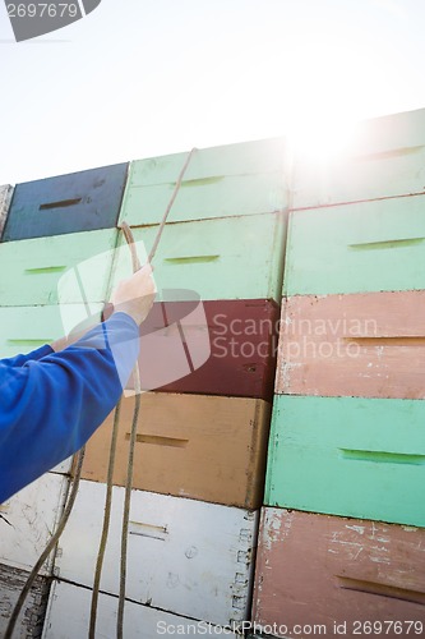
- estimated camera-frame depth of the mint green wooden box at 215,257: 1.76m
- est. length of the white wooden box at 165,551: 0.50m
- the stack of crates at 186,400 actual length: 1.39m
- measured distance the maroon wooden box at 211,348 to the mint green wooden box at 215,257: 0.29m
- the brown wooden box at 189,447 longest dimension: 0.49m
